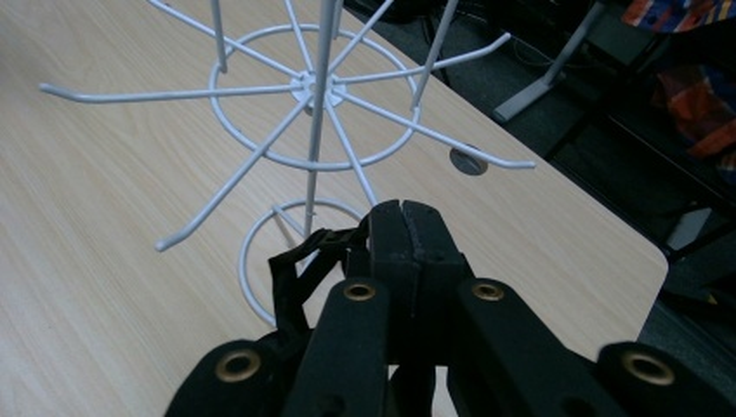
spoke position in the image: (236, 176)
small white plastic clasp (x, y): not in frame
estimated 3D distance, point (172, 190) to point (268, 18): 31 cm
